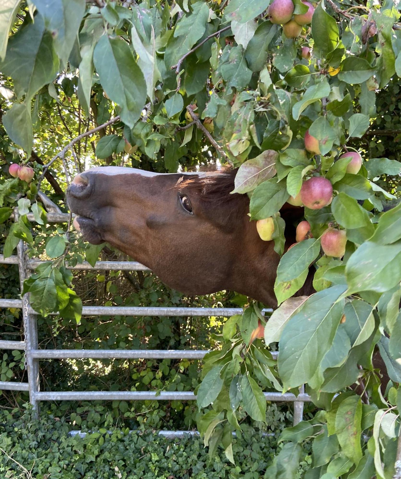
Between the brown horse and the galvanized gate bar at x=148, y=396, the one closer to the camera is the brown horse.
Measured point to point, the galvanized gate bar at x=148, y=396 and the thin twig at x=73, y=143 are 5.5 ft apart.
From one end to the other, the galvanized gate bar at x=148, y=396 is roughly 4.8 ft.
